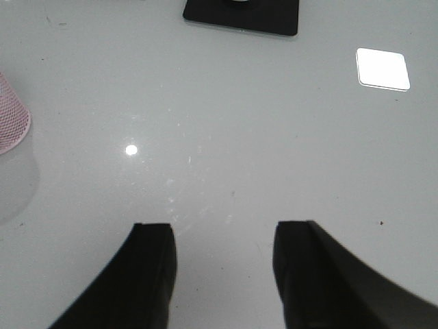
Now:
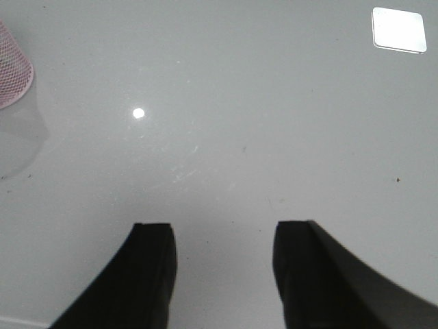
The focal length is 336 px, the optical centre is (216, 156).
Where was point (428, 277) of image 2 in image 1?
hidden
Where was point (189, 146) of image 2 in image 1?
[182, 188]
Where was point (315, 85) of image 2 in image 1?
[304, 124]
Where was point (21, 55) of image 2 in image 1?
[18, 105]
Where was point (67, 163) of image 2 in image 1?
[60, 209]
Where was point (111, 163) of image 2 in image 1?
[104, 208]
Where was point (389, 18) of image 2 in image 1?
[373, 58]
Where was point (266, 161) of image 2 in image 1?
[259, 201]
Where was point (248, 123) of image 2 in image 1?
[240, 163]
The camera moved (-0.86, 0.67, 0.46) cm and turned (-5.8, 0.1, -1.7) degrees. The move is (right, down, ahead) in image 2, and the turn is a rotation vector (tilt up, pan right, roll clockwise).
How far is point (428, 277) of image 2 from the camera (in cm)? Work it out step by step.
In image 1: hidden, so can't triangulate
Depth: about 29.0 cm
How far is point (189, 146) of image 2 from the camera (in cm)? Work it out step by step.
In image 1: (182, 188)
Lens distortion: small
Corrected for the turn = (182, 188) rotated by (5.8, -0.1, 1.7) degrees = (181, 153)
Disparity in x = 181 - 189 = -8 px, too small to triangulate
Depth: about 33.1 cm
